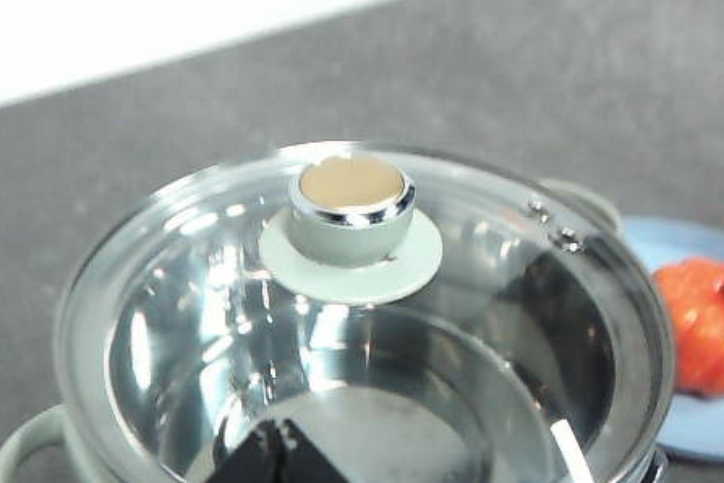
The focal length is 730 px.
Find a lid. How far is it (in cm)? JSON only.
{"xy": [467, 344], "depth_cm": 38.4}
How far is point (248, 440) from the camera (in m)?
0.12
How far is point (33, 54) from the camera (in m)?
0.75
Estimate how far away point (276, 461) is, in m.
0.11
